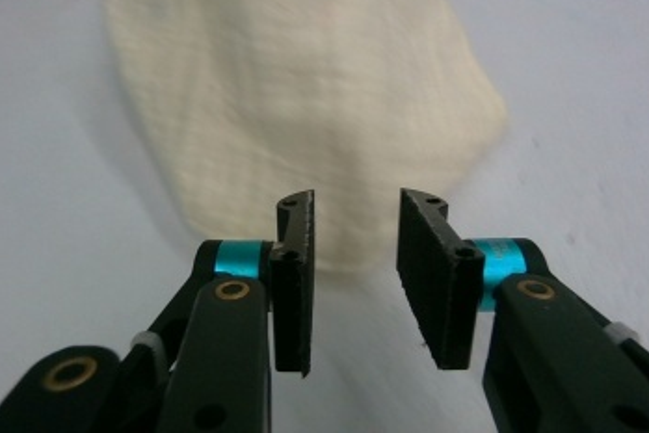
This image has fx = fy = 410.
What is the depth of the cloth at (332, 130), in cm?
17.8
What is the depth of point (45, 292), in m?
0.149
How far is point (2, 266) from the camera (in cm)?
15.6
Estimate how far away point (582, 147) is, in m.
0.159
